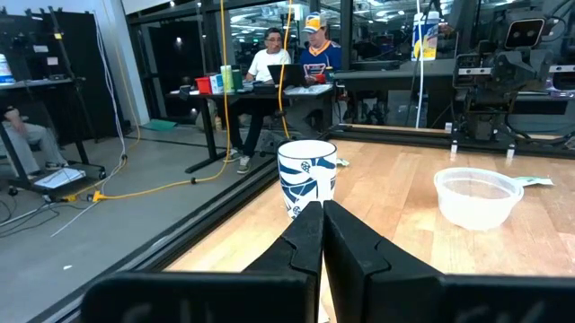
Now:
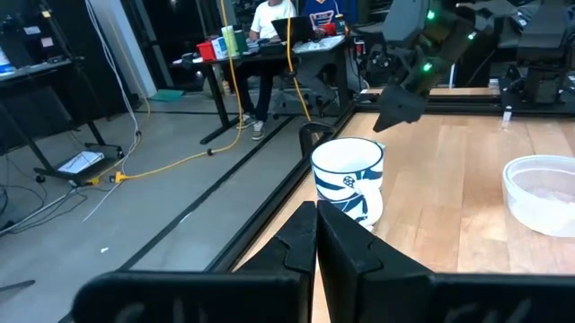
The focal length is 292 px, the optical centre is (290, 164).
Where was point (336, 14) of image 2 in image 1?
[327, 66]
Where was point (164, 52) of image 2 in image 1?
[163, 85]
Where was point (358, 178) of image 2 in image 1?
[313, 164]
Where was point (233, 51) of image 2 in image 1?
[228, 88]
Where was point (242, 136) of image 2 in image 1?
[227, 169]
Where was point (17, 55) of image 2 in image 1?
[20, 69]
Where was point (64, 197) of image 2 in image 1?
[34, 212]
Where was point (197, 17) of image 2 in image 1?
[199, 56]
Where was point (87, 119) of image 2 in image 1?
[75, 139]
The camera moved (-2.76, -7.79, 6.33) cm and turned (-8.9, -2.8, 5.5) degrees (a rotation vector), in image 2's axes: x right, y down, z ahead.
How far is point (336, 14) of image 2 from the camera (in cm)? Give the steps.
Same point in image 1: (327, 66)
Lens distortion: small
With the camera's turn undone = (327, 66) rotated by (8.9, 2.8, -5.5) degrees = (332, 7)
Shift in y = 7 - 14 = -7 px, too small to triangulate
Depth by eye ~ 244.2 cm
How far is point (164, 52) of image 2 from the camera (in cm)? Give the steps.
Same point in image 1: (163, 85)
Lens distortion: small
With the camera's turn undone = (163, 85) rotated by (8.9, 2.8, -5.5) degrees = (164, 49)
Shift in y = 49 - 52 = -3 px, too small to triangulate
Depth by eye ~ 441.6 cm
